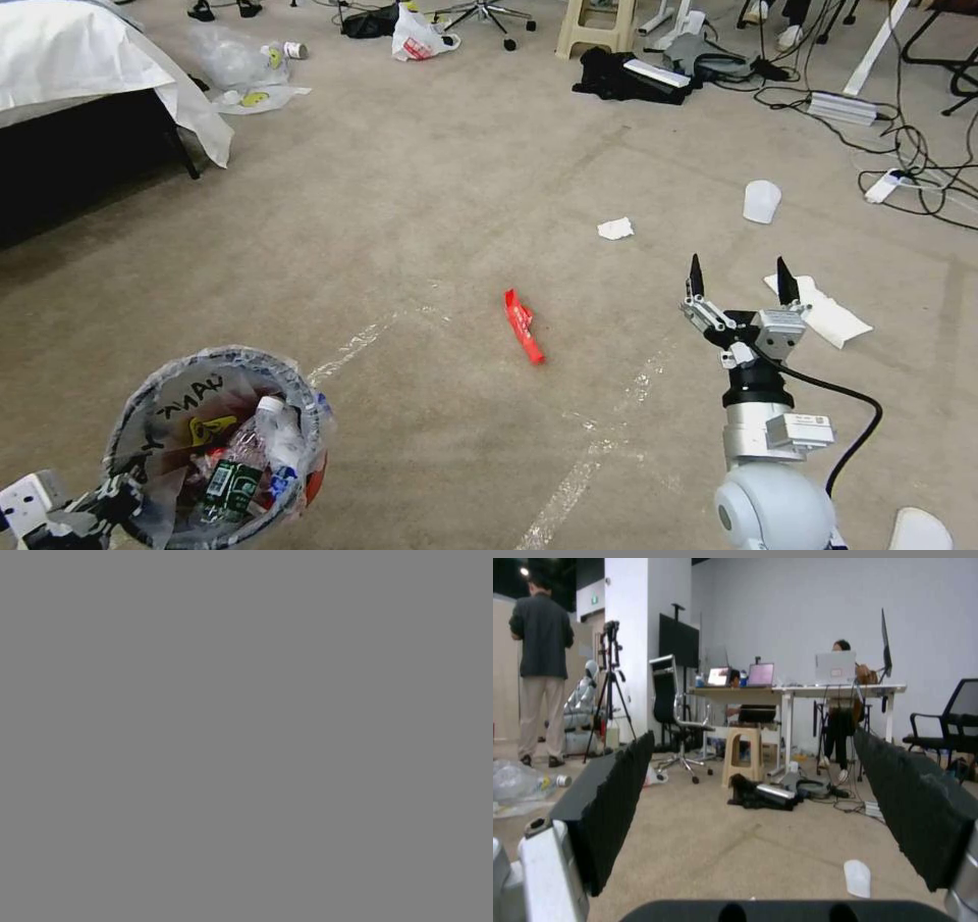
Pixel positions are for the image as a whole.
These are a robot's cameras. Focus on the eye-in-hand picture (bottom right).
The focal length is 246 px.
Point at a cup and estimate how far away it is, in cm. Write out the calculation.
Pixel: (858, 878)
Opposite edges: (845, 878), (871, 878)
Apparent span = 871 - 845 = 26 px
Real span ≈ 11.0 cm
Distance = focal length × real span / apparent span = 246 × 11.0 / 26 = 104.1 cm
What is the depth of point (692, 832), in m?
1.395
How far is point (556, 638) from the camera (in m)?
2.695
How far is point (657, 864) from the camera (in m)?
1.106
